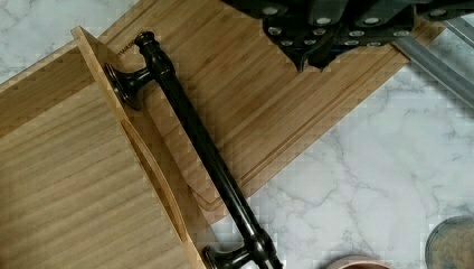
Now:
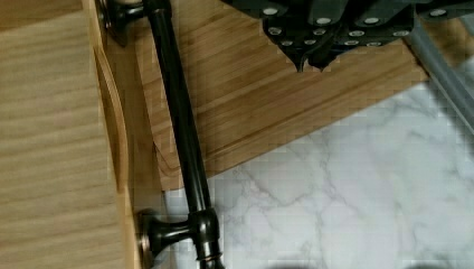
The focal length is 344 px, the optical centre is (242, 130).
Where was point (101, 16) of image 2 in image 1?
[115, 89]
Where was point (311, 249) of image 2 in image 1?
[351, 235]
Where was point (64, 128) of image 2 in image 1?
[105, 195]
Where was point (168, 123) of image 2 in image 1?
[196, 163]
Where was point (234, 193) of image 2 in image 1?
[270, 207]
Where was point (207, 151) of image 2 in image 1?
[238, 178]
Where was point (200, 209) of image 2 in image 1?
[253, 233]
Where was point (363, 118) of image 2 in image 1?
[363, 109]
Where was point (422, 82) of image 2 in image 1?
[404, 64]
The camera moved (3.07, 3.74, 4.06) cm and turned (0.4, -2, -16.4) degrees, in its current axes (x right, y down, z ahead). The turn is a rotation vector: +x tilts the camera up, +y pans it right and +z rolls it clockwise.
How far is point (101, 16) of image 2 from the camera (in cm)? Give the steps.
Same point in image 1: (115, 89)
Lens distortion: small
Without the rotation = (115, 89) rotated by (-0.4, 2, 16.4) degrees = (145, 60)
Disparity in x = 145 - 101 = 44 px
Pixels from centre = 145 - 242 = -97 px
Depth = (focal length * move right - pixels from centre * move ahead) / disparity = (344 * 3.07 - (-97) * 4.06) / 44 = (1056.08 - (-393.82)) / 44 = 1449.9 / 44 = 33.0 cm
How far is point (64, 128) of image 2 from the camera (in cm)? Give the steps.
Same point in image 1: (105, 195)
Lens distortion: small
Without the rotation = (105, 195) rotated by (-0.4, 2, 16.4) degrees = (106, 157)
Disparity in x = 106 - 64 = 42 px
Pixels from centre = 106 - 242 = -136 px
Depth = (focal length * move right - pixels from centre * move ahead) / disparity = (344 * 3.07 - (-136) * 4.06) / 42 = (1056.08 - (-552.16)) / 42 = 1608.24 / 42 = 38.3 cm
